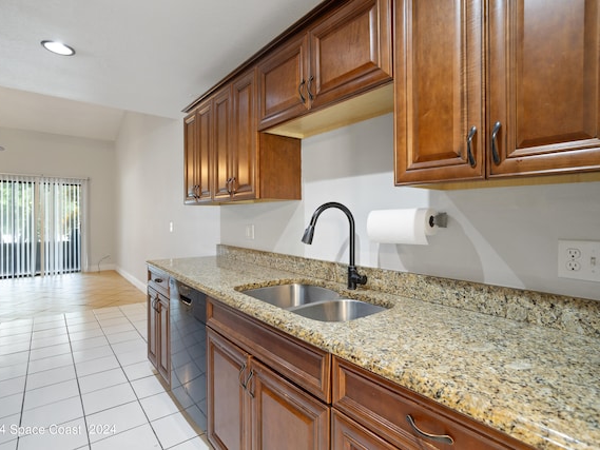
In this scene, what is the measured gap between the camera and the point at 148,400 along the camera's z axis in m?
2.16

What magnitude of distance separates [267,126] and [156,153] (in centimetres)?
343

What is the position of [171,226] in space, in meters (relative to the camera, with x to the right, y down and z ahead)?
(-1.67, 0.01, 4.17)

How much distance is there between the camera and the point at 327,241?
185 centimetres

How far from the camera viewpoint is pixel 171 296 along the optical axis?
2048 mm

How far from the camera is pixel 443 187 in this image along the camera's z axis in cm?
116

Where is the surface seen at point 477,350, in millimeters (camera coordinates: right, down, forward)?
(468, 331, 835)

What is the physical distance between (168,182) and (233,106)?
2558 millimetres

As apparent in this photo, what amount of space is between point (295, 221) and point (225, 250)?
0.94 metres

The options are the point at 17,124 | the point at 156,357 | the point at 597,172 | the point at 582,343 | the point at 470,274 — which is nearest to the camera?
the point at 597,172

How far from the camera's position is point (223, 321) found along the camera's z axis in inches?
59.2

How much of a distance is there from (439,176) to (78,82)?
269 cm

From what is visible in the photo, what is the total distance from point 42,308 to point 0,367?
6.55 feet

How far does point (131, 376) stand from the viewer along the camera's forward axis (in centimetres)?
248

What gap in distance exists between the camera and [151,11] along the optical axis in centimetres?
158

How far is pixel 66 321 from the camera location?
12.3 feet

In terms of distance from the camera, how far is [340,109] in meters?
1.46

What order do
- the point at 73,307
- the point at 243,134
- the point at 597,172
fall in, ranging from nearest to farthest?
1. the point at 597,172
2. the point at 243,134
3. the point at 73,307

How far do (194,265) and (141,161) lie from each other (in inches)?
146

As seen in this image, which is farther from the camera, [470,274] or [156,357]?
[156,357]

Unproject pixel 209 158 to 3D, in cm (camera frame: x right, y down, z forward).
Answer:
(-66, -49, 234)

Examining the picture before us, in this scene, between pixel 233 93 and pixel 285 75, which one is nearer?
pixel 285 75

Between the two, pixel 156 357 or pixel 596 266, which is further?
pixel 156 357
